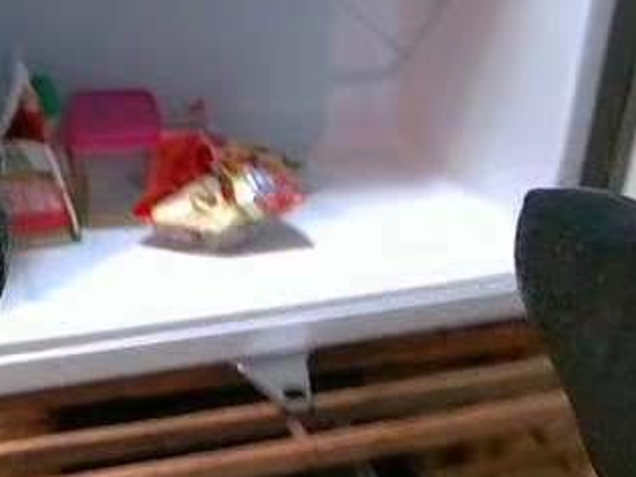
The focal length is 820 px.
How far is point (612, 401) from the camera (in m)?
0.083
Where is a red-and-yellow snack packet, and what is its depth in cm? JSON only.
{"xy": [222, 194], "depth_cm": 51.0}
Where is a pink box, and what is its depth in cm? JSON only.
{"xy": [109, 123], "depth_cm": 52.2}
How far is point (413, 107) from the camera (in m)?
0.631
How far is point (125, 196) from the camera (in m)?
0.524
